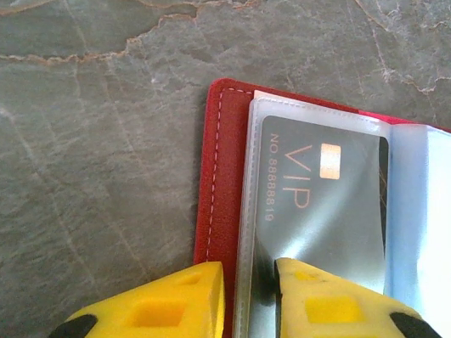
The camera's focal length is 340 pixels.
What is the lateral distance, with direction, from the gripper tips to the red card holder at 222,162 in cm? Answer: left by 0.8
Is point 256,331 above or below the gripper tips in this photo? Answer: below
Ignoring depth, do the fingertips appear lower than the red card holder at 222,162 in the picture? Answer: yes
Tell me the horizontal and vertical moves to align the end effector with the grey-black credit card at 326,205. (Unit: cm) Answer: right by 2.4, then up by 1.2
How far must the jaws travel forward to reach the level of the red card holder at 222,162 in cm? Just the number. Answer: 1.5
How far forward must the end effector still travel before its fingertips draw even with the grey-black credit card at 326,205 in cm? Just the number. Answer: 1.8
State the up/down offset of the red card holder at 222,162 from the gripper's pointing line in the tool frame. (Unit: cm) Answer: up by 2.8
